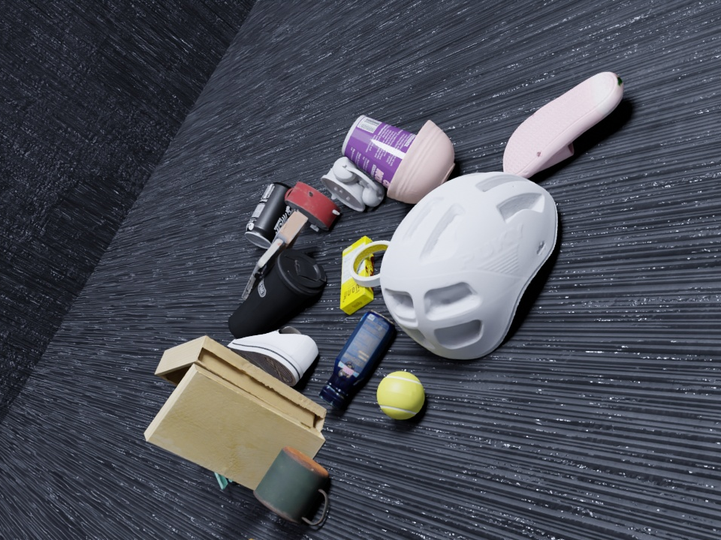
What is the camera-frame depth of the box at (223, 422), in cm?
105.2
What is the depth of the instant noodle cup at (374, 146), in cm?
128.0
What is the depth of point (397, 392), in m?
0.91
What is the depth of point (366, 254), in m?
1.18
